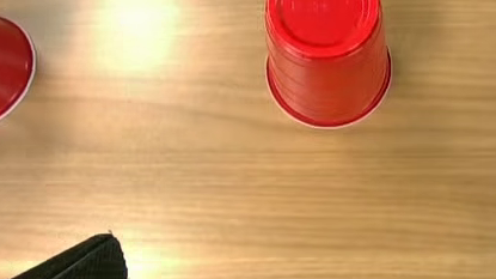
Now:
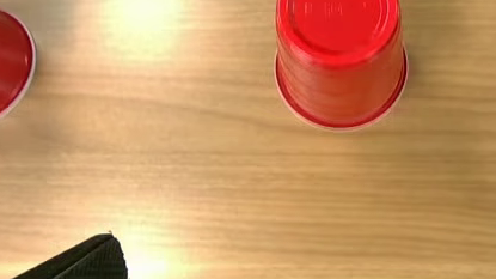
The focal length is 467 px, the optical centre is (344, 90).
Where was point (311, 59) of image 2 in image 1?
[298, 52]
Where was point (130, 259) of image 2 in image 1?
[129, 258]
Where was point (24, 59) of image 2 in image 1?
[24, 63]
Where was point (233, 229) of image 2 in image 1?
[225, 224]
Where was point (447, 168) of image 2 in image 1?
[431, 163]
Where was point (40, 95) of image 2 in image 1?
[38, 98]
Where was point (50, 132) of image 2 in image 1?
[48, 133]
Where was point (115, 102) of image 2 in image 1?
[111, 103]
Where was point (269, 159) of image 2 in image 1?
[260, 157]
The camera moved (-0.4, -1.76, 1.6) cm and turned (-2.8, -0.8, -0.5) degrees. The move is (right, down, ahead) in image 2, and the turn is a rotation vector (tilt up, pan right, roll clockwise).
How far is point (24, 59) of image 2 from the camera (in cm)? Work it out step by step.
Match in image 1: (24, 63)
Lens distortion: too large to triangulate
Depth by eye ≈ 33.9 cm
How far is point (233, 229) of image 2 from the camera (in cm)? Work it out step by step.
Match in image 1: (225, 224)
Lens distortion: small
Without the rotation = (225, 224) rotated by (2.8, 0.8, 0.5) degrees = (232, 198)
Disparity in y = 198 - 229 = -31 px
Pixels from centre = 198 - 90 = 108 px
Depth = (focal length × move down - pixels from centre × move ahead) / disparity = (467 × (-1.76) - 108 × 1.6) / (-31) = (-821.92 - 172.8) / (-31) = -994.72 / (-31) = 32.1 cm
